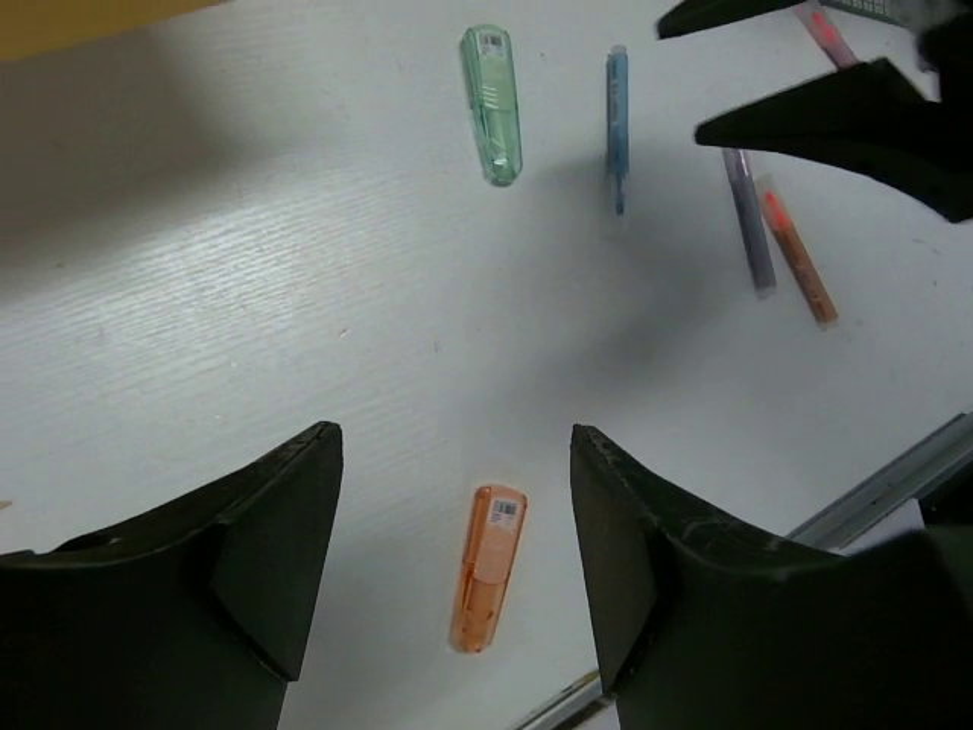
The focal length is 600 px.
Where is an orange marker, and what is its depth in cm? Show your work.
Pixel: (491, 539)
Edges: (471, 651), (503, 487)
Span in the image = sqrt((503 - 471)**2 + (651 - 487)**2) = 167 px
Actual span ~ 8.4 cm
Distance = focal length * actual span / span in the image = 600 * 8.4 / 167 = 30.2 cm
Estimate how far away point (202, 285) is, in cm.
27.4
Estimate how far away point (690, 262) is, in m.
0.384
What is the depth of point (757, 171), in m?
0.411
